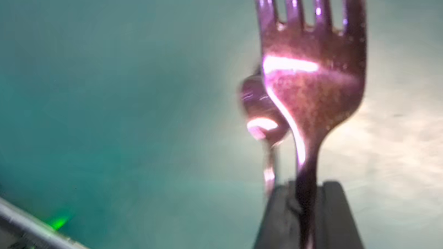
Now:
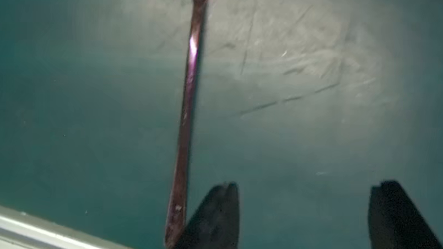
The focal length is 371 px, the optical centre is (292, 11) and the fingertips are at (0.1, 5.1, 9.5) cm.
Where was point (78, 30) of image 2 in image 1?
[206, 166]
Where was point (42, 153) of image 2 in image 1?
out of view
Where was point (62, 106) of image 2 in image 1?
[196, 217]
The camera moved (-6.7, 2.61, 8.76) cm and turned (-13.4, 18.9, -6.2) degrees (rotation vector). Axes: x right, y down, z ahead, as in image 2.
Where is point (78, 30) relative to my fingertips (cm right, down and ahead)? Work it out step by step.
In image 1: (206, 166)
Lens distortion: small, but non-square pixels can throw off triangulation
Estimated depth ≈ 18.3 cm
Right of the camera = (x − centre x) × depth ÷ focal length = (78 − 292) × 18.3 ÷ 371 = -10.6 cm
Down from the camera = (y − centre y) × depth ÷ focal length = (30 − 11) × 18.3 ÷ 371 = 0.9 cm
Offset = (right, down, depth) − fingertips = (-10.6, 0.9, 18.3) − (0.1, 5.1, 9.5) = (-10.7, -4.2, 8.8) cm
Is that point where the fingertips would close? no
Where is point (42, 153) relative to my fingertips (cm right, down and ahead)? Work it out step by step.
In image 1: out of view, so can't triangulate
Estimated depth ≈ 20.7 cm
Right of the camera ≈ -14.0 cm
Down from the camera ≈ 7.4 cm
Offset = (right, down, depth) − fingertips = (-14.0, 7.4, 20.7) − (0.1, 5.1, 9.5) = (-14.1, 2.3, 11.2) cm
Is that point where the fingertips would close? no
